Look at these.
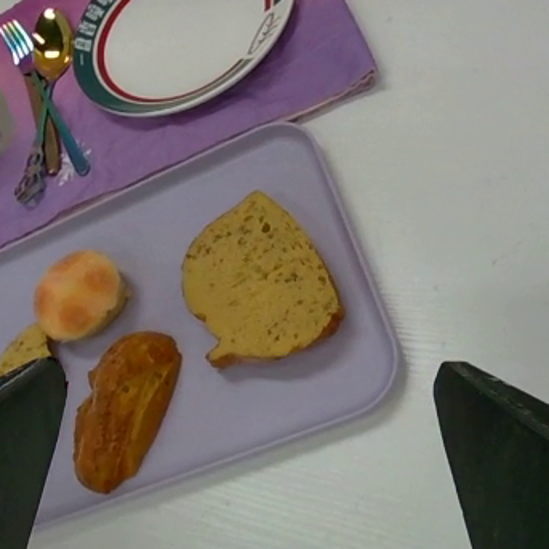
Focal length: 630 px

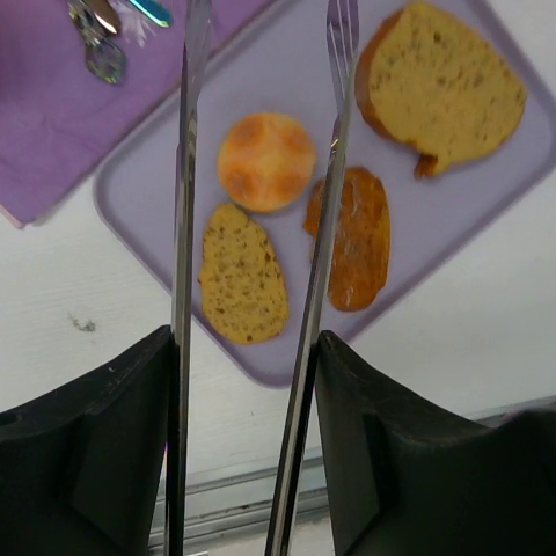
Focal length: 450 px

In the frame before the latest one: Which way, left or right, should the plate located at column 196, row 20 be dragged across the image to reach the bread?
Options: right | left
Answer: left
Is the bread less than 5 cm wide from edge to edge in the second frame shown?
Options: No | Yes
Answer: No
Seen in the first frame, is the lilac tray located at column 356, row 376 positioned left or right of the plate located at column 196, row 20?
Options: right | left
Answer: right
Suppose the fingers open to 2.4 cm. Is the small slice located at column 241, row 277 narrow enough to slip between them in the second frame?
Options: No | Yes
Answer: No
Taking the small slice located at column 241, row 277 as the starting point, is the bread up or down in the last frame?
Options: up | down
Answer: up
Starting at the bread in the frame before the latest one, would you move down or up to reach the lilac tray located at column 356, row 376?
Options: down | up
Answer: down
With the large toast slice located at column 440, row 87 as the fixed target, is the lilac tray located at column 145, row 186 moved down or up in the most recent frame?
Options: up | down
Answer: up
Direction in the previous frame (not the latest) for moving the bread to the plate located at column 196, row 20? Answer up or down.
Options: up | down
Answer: up
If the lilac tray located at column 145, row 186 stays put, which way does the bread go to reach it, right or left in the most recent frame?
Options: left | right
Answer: left
